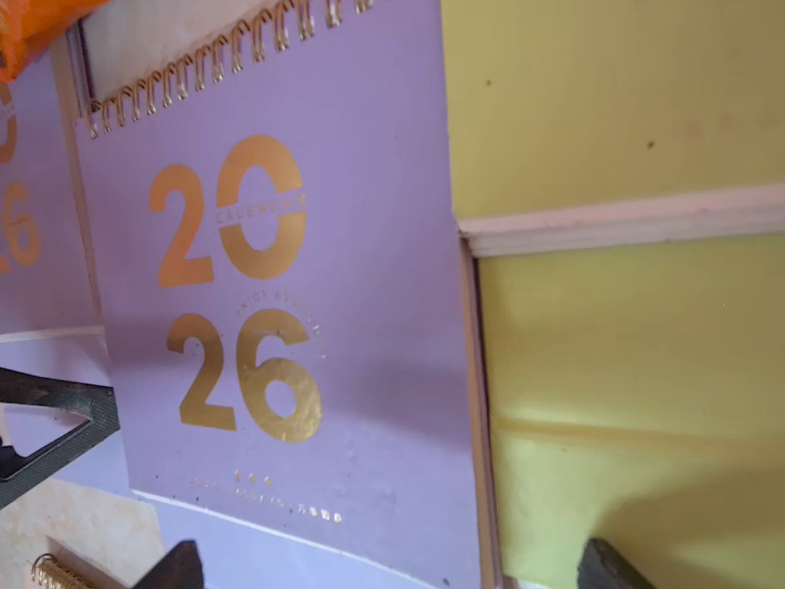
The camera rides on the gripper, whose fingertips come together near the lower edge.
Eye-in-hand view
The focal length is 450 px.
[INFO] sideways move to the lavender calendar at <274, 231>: left 3 cm
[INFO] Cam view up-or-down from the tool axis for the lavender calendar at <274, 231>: up
